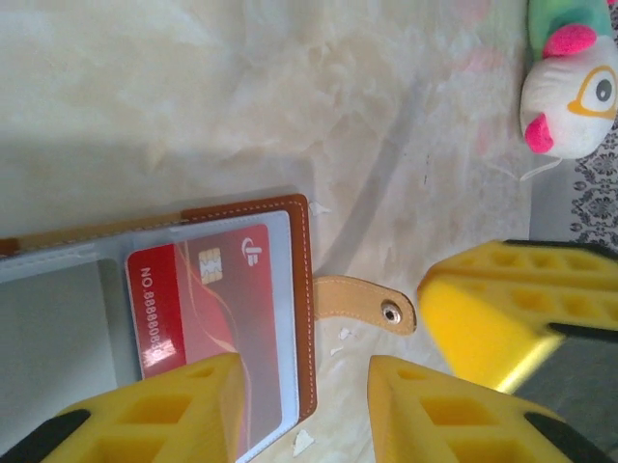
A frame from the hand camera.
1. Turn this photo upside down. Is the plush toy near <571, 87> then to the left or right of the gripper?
Left
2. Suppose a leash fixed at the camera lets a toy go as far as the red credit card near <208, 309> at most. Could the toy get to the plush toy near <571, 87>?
No
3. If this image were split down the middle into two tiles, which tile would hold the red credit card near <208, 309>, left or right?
Left
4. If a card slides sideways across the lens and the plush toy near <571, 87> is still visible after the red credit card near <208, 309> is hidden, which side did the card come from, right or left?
Left
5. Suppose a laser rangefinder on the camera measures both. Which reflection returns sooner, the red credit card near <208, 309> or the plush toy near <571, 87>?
The red credit card
